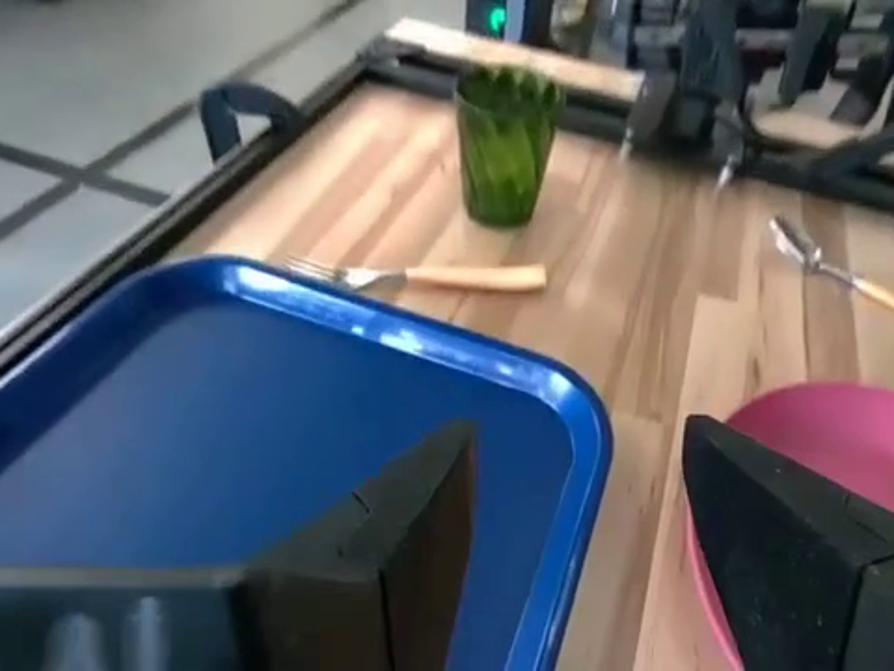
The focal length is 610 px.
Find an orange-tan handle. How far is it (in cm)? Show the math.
Pixel: (511, 278)
Opposite edges: (408, 280), (546, 278)
Span in pixels = √((546 − 408)² + (280 − 278)²) = 138 px
Actual span ≈ 10.9 cm
Depth = focal length × actual span ÷ span in pixels = 610 × 10.9 ÷ 138 = 48.2 cm
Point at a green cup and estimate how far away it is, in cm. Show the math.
Pixel: (505, 99)
Opposite edges: (478, 220), (516, 67)
Span in pixels = √((516 − 478)² + (220 − 67)²) = 158 px
Actual span ≈ 13.0 cm
Depth = focal length × actual span ÷ span in pixels = 610 × 13.0 ÷ 158 = 50.2 cm
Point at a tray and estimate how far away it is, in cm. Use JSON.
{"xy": [233, 390], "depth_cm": 39.1}
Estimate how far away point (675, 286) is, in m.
0.514
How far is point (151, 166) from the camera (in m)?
1.887
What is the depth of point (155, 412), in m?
0.373
